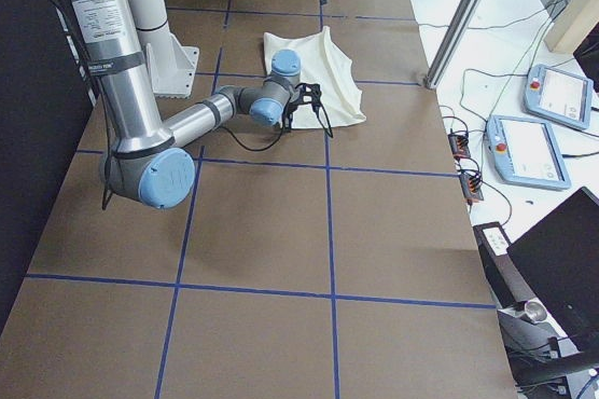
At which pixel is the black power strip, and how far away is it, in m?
(471, 182), 1.280 m
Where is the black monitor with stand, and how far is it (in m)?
(559, 257), 0.864 m
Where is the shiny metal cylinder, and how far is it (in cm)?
(533, 310), 106.3 cm
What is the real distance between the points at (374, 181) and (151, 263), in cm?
69.3
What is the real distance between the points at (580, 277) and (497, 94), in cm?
94.9
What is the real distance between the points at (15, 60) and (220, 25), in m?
0.870
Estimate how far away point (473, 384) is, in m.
0.891
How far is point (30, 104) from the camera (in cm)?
106.9
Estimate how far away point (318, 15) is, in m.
1.701
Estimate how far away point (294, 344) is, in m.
0.939
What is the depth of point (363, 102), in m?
1.391
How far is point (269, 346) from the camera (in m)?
0.937
